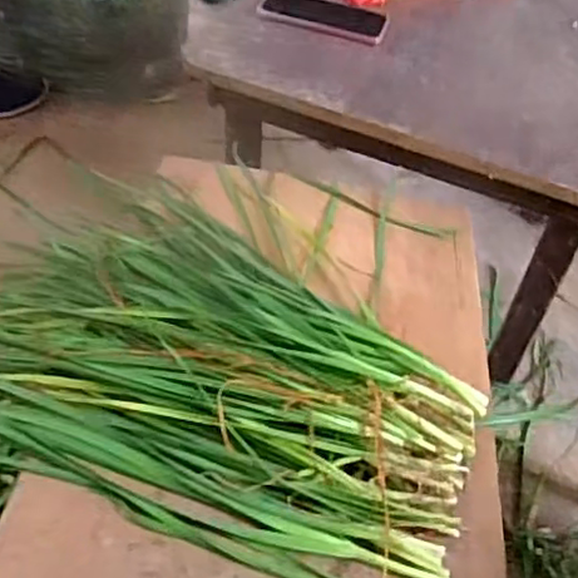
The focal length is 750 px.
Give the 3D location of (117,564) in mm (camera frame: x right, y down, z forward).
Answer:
(-112, 180, 518)

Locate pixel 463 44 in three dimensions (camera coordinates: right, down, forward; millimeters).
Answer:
(235, -330, 979)

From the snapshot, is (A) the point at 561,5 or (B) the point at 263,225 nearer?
(B) the point at 263,225

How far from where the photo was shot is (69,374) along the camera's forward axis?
0.602 meters

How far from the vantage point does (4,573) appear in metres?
0.507

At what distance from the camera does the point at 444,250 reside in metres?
0.761

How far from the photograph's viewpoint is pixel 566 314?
4.016 ft

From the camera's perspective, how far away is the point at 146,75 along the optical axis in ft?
5.057

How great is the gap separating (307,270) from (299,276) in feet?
0.046

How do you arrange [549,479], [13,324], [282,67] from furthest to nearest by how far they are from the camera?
[549,479], [282,67], [13,324]

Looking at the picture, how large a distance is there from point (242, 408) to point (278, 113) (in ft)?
1.505

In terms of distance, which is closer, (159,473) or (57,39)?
(159,473)

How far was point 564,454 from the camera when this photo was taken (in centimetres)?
103.9

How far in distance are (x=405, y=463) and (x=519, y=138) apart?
1.455 ft

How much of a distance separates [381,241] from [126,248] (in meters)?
0.254

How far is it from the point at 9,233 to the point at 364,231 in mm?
705

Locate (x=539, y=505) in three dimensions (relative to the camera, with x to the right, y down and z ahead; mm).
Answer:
(325, 280, 977)

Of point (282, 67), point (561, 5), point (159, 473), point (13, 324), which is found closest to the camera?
point (159, 473)

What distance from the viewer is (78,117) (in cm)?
149.5

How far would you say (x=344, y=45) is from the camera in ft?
3.065

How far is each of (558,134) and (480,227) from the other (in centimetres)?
47.7

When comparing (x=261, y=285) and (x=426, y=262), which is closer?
(x=261, y=285)

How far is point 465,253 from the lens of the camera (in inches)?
30.22
